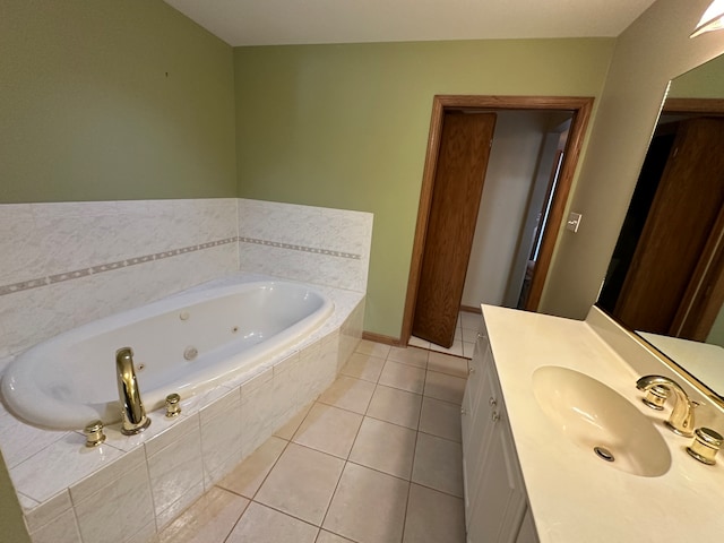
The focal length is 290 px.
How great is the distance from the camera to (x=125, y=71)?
159 cm

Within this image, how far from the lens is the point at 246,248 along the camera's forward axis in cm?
267

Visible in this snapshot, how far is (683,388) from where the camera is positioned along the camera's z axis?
87 cm

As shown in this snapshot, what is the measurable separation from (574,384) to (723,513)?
47 cm

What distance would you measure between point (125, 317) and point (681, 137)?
8.83 ft

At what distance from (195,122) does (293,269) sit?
1.32m

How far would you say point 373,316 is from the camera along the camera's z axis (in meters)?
2.57

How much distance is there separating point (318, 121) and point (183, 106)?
36.4 inches

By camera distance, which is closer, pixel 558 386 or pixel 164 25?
pixel 558 386

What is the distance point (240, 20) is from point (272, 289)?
1.87m

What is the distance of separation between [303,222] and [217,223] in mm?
707

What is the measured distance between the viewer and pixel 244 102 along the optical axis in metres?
2.36

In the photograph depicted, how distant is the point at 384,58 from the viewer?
2027 millimetres

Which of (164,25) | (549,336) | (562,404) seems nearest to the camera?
(562,404)

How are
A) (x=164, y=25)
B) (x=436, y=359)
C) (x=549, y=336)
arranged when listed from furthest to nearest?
(x=436, y=359) > (x=164, y=25) > (x=549, y=336)

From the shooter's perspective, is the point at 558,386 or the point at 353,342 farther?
the point at 353,342

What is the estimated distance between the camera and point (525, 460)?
667mm

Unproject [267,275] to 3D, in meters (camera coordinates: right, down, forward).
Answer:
(-0.87, 0.04, 2.66)

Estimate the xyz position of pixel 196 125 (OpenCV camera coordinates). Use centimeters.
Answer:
(-120, -106, 208)

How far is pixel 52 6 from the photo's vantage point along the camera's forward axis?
127 centimetres

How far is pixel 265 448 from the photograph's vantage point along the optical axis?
1490mm

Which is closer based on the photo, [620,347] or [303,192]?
[620,347]

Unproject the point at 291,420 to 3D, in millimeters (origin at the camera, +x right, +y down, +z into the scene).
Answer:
(-412, 866, 1674)
